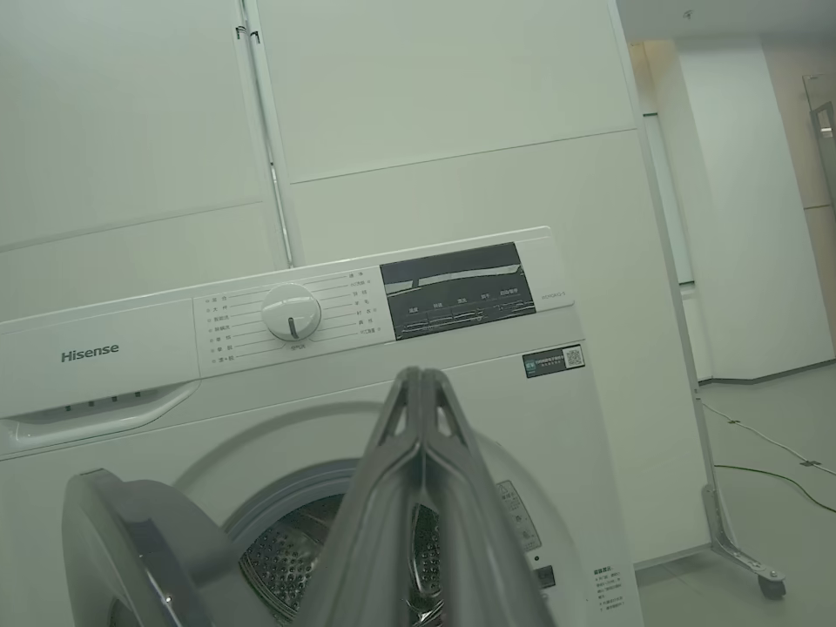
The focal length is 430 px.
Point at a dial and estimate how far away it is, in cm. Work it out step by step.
Position in the image: (291, 311)
Opposite edges: (269, 291), (312, 334)
Span in the image = √((312 - 269)² + (334 - 291)²) = 61 px
Physical span ≈ 5.2 cm
Depth = focal length × physical span / span in the image = 430 × 5.2 / 61 = 36.7 cm
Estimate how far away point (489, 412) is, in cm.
37.9
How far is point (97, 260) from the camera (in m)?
0.815
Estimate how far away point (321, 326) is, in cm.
36.7
